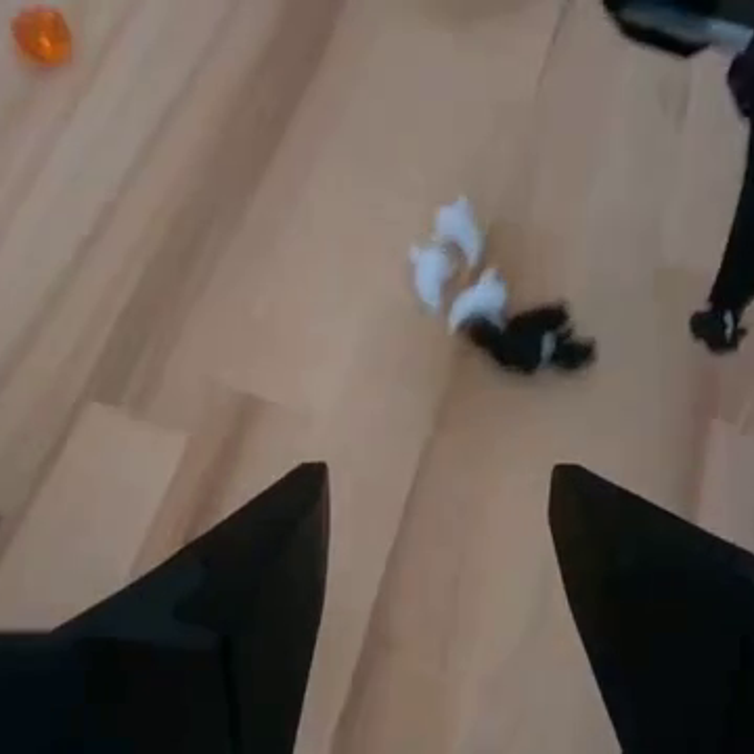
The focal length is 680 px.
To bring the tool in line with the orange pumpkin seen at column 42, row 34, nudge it left.
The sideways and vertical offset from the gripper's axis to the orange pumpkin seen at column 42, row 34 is 16.5 centimetres to the left and 9.9 centimetres up.
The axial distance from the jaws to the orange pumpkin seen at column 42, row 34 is 23.6 centimetres.
